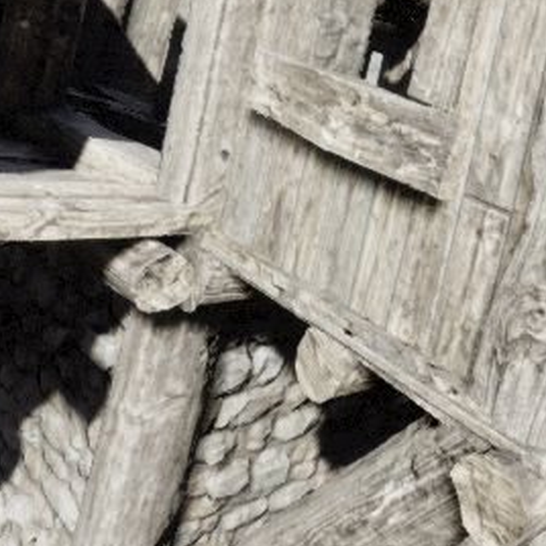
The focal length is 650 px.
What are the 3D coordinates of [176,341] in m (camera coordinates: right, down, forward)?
(-0.48, 0.34, 3.84)

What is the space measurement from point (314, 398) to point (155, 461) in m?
1.40

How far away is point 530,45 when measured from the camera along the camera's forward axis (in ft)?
7.19

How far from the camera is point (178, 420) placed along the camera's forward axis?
3.99 metres

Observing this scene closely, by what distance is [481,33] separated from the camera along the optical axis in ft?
7.73

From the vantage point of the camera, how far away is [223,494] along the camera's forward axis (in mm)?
4490

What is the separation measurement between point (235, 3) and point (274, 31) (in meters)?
0.25

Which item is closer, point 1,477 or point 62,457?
point 62,457

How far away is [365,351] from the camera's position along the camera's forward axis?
2.74 metres

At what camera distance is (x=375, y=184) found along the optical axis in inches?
112

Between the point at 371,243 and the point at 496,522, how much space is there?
1.21 metres

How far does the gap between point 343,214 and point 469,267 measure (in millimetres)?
731

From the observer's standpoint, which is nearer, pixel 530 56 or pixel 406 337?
pixel 530 56

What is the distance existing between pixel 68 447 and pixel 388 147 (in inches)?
118

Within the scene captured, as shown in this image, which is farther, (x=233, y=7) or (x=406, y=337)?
(x=233, y=7)

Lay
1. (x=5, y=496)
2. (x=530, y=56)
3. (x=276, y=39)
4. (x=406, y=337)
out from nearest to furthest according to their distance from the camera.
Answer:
(x=530, y=56), (x=406, y=337), (x=276, y=39), (x=5, y=496)

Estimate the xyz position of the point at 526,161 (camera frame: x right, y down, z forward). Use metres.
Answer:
(0.93, -0.41, 2.24)

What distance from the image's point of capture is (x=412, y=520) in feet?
8.48

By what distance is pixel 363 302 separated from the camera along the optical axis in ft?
9.55

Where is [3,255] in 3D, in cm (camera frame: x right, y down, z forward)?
(-195, -19, 552)

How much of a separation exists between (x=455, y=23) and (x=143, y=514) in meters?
3.16

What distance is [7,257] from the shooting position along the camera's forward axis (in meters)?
5.45

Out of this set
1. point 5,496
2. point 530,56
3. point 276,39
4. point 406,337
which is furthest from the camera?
point 5,496
